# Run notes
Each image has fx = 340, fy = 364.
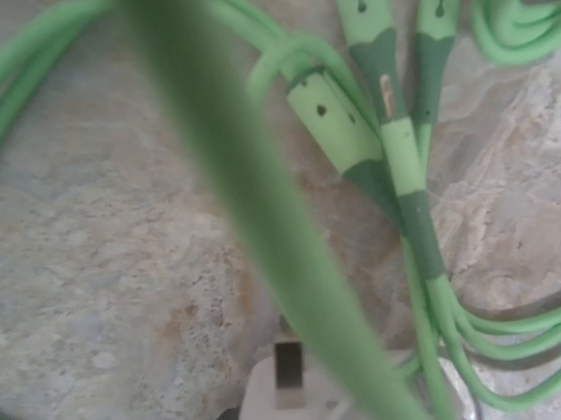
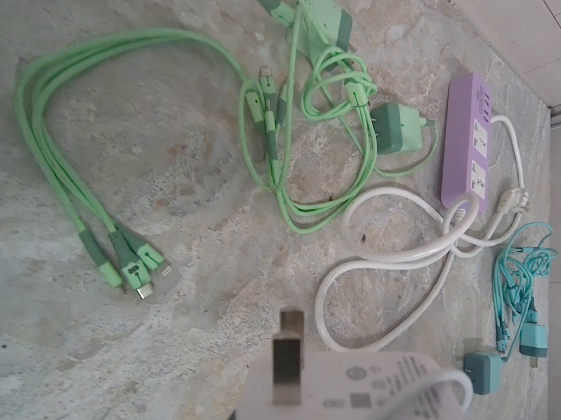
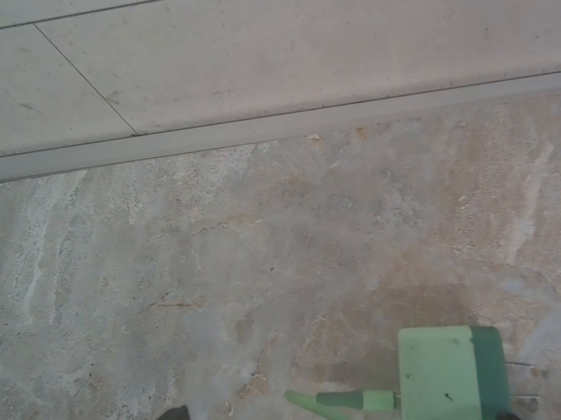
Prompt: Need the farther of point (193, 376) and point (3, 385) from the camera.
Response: Point (3, 385)

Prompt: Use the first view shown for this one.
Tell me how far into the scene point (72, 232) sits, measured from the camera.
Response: Around 9.5 cm

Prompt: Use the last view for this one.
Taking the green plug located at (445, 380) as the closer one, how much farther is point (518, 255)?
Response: Around 3.4 cm

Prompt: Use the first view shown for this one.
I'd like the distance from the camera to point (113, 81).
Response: Around 8.9 cm

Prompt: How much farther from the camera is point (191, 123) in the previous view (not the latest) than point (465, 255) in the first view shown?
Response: 15.4 cm

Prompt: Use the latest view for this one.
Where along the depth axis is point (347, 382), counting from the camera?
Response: Around 16.5 cm

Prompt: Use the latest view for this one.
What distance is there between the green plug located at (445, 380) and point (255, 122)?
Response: Around 19.4 cm

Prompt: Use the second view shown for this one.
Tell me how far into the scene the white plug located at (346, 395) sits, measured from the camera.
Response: Around 6.8 cm

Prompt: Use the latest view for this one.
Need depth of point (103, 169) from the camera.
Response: Around 26.2 cm

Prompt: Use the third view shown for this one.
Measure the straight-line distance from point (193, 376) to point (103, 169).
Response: Around 15.0 cm

